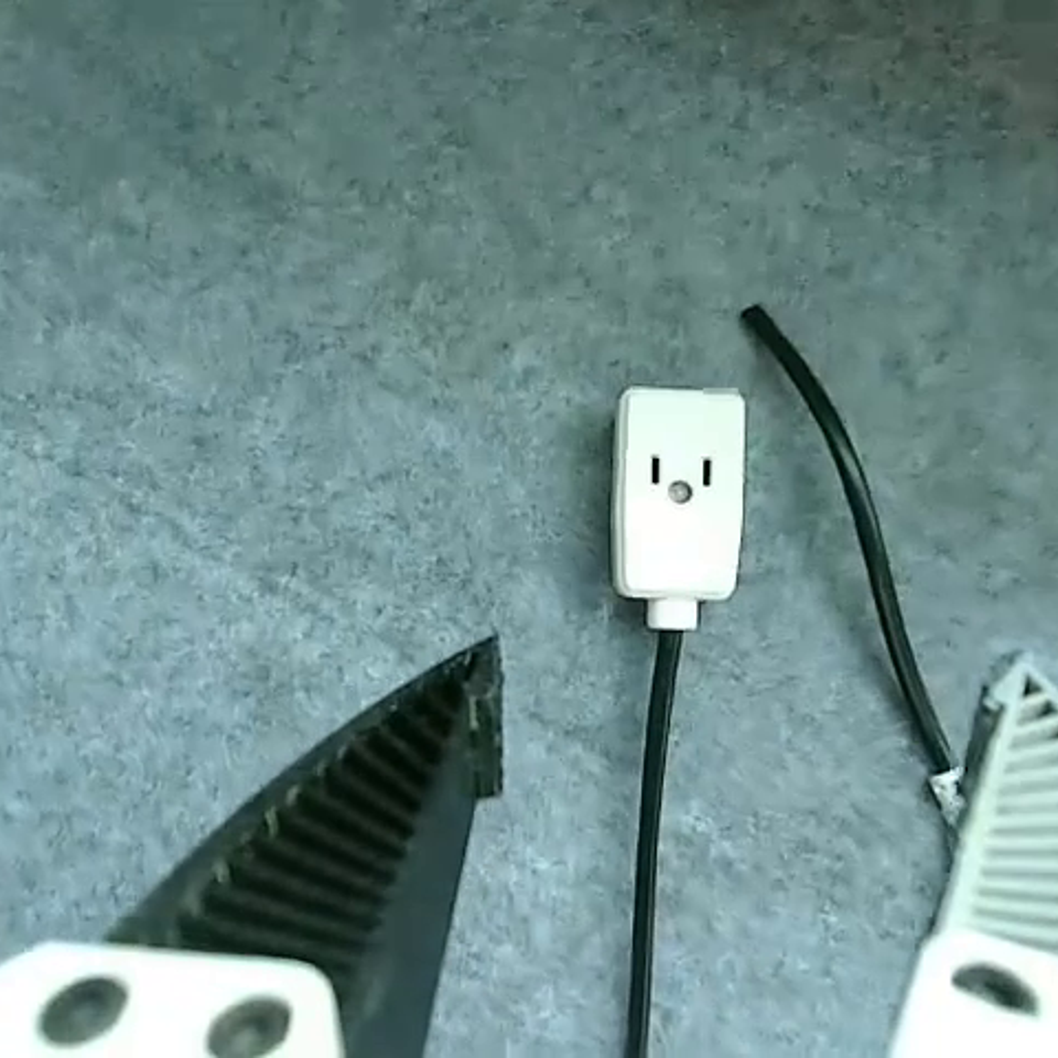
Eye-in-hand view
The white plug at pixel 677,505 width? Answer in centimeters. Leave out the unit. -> 2.9
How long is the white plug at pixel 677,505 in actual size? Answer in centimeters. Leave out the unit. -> 5.5
